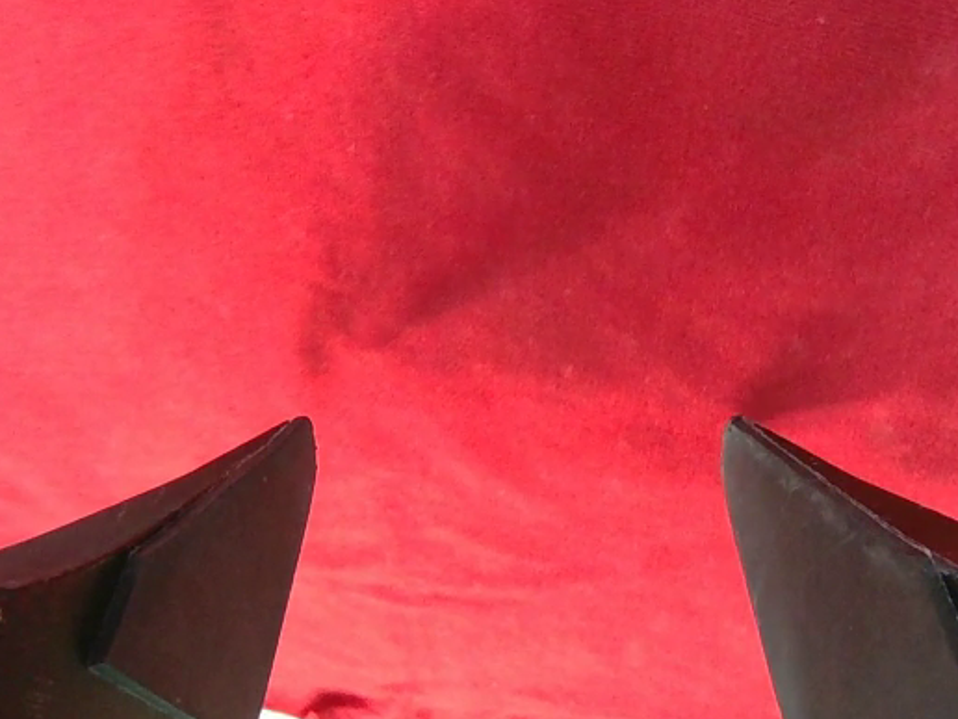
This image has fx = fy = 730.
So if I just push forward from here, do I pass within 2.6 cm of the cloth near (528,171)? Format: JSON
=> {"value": false}
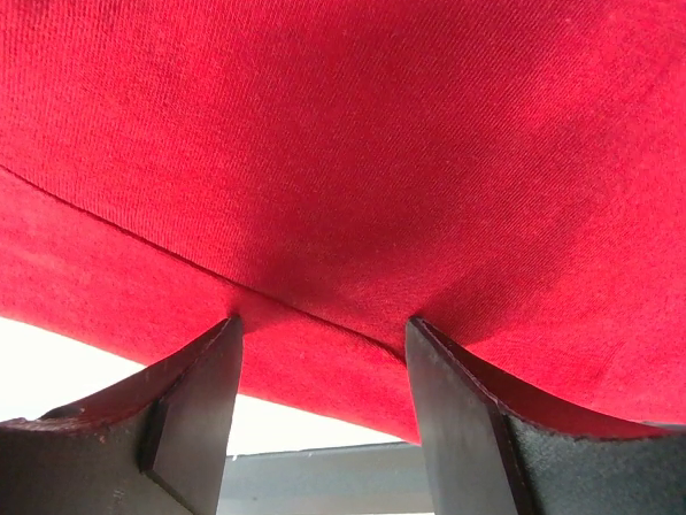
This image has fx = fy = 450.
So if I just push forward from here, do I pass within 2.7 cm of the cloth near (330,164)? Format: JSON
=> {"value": false}
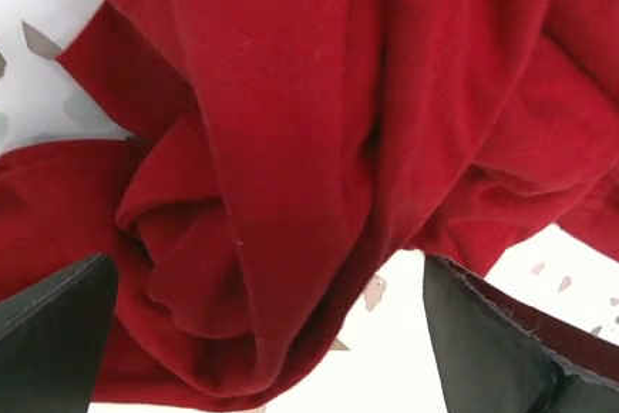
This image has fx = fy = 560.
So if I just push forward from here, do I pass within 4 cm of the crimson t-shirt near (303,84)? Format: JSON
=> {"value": false}
